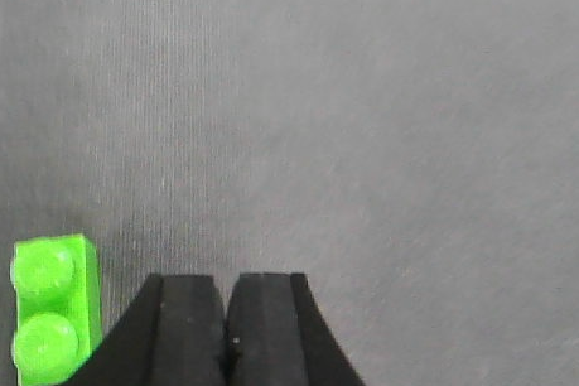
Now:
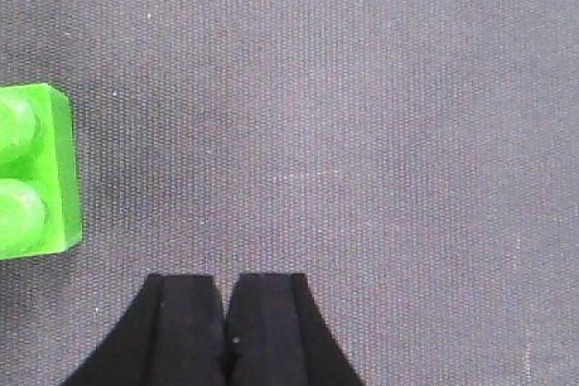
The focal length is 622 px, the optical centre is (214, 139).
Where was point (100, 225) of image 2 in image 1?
hidden
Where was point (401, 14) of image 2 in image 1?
[365, 178]
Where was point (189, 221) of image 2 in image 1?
hidden
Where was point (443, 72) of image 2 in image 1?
[403, 224]
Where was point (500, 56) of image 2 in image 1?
[448, 210]
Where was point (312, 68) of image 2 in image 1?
[295, 222]
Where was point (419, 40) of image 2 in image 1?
[381, 198]
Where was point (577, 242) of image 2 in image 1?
[534, 371]
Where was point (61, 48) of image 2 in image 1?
[92, 209]
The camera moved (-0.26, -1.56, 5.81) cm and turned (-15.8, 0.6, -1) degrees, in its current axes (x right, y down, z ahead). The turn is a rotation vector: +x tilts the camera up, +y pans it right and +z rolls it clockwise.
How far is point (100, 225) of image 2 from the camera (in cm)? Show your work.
Match in image 1: hidden, so can't triangulate
Estimated depth ≈ 25.4 cm
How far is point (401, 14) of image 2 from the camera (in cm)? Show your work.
Match in image 1: (365, 178)
Lens distortion: small
Corrected for the turn = (365, 178) rotated by (15.8, -0.6, 1) degrees = (362, 7)
Disparity in x = 362 - 401 = -39 px
Pixels from centre = 362 - 214 = 148 px
Depth = (focal length · move right - pixels from centre · move ahead) / disparity = (622 · (-0.26) - 148 · 5.81) / (-39) = (-161.72 - 859.88) / (-39) = -1021.6 / (-39) = 26.2 cm
